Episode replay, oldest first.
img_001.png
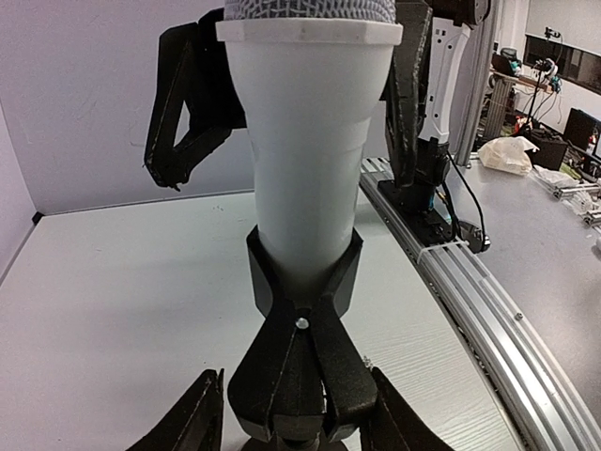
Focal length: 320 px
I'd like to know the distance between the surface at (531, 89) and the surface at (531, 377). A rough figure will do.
297 cm
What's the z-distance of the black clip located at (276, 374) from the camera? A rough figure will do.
8 cm
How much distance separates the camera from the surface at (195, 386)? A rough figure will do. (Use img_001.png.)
8 cm
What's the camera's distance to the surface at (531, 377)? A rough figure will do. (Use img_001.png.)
28 cm
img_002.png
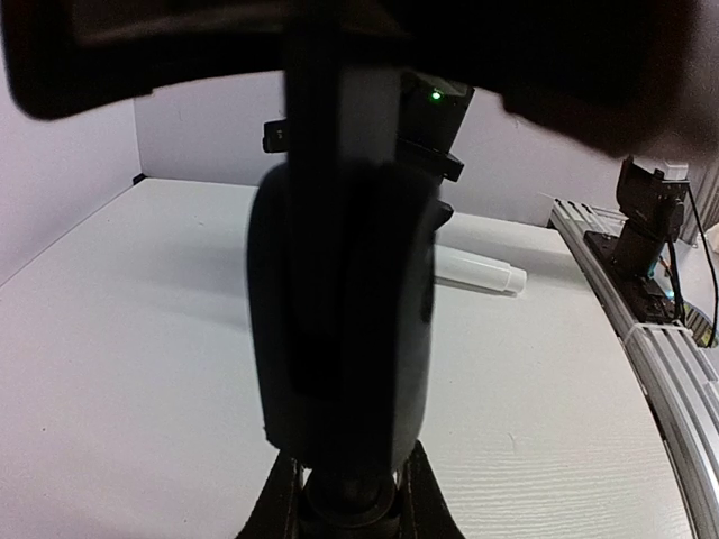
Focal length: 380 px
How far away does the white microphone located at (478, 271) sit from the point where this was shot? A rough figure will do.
39 cm
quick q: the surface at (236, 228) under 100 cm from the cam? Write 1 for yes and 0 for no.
1
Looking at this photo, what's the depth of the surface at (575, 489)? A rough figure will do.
20 cm
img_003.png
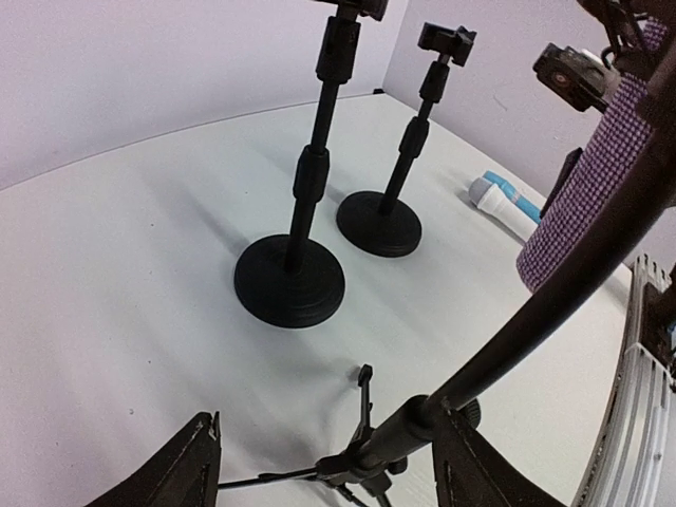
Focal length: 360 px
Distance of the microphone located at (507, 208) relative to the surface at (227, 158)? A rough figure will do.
42 cm
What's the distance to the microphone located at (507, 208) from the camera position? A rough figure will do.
50 cm
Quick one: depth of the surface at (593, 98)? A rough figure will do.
19 cm
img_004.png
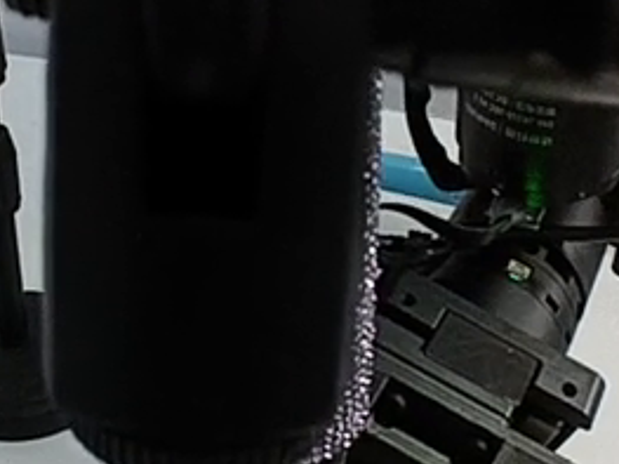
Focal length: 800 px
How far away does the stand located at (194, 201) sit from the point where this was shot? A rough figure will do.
5 cm
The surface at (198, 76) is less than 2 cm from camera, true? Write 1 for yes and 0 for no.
0
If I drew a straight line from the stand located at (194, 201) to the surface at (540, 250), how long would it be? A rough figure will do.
20 cm
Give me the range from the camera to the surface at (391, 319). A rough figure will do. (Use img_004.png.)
19 cm
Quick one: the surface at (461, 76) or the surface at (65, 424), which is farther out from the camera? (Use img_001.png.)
the surface at (461, 76)
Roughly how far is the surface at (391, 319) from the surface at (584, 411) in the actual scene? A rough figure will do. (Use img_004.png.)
5 cm
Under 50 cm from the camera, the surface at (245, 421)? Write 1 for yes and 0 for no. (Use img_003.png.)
1
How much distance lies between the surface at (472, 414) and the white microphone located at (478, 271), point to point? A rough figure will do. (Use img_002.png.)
17 cm
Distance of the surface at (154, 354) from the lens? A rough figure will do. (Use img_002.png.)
29 cm
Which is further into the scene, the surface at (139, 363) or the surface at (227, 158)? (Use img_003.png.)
the surface at (227, 158)
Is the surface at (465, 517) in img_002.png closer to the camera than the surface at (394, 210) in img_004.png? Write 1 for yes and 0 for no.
1
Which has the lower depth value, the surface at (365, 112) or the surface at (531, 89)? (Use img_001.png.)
the surface at (365, 112)
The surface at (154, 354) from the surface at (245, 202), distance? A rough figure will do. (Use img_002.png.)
30 cm
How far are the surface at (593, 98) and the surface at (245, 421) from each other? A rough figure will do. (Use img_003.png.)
35 cm
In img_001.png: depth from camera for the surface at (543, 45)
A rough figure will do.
353 cm
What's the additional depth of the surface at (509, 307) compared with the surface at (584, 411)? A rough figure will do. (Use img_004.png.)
4 cm
